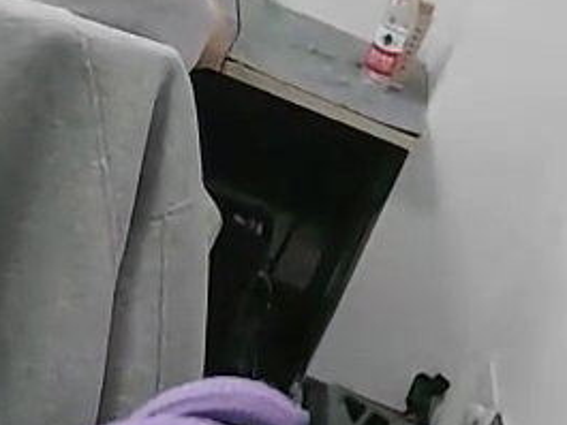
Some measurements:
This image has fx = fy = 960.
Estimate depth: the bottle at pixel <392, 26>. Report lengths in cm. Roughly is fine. 194 centimetres.
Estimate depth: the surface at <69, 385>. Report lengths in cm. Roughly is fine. 75 centimetres.
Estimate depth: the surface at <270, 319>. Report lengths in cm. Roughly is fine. 205 centimetres.
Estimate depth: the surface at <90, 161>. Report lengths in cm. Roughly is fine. 70 centimetres.
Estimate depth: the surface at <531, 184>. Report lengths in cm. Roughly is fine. 188 centimetres.
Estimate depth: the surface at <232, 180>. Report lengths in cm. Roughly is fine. 194 centimetres.
